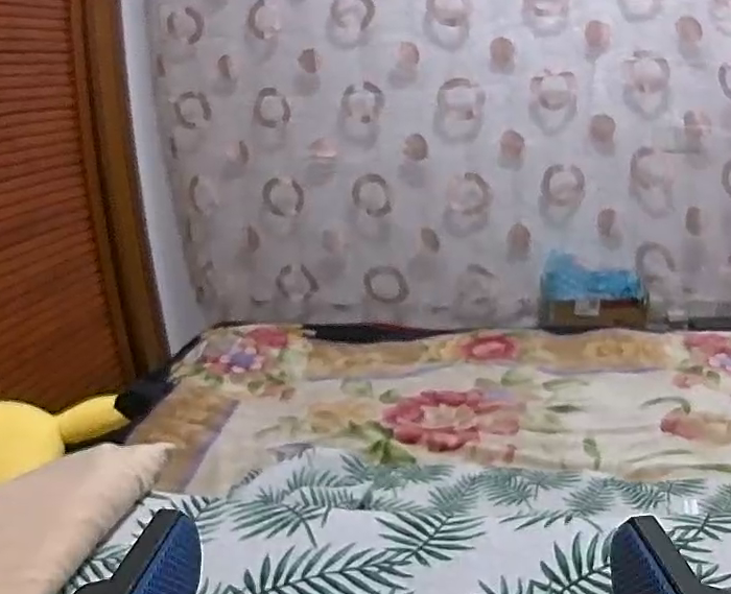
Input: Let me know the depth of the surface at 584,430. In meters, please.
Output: 1.083 meters
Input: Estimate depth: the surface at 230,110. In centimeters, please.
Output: 221.9 centimeters
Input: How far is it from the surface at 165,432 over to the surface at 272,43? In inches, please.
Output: 59.0 inches
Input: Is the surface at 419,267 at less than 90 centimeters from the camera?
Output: no
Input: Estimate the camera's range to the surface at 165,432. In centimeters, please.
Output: 114.6 centimeters
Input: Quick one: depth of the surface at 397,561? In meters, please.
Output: 0.413 meters
